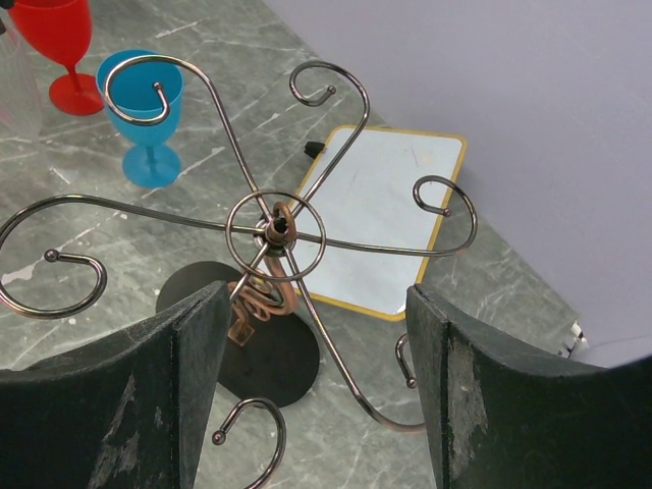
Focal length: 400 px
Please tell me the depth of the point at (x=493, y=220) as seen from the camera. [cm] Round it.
It's roughly 70 cm from the lens.
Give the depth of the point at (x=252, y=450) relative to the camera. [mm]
It's roughly 461 mm from the lens.
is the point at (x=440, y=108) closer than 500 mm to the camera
no
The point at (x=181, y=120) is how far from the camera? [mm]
The point at (x=181, y=120) sits about 600 mm away.
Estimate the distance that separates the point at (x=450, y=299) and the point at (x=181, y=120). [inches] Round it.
~19 in
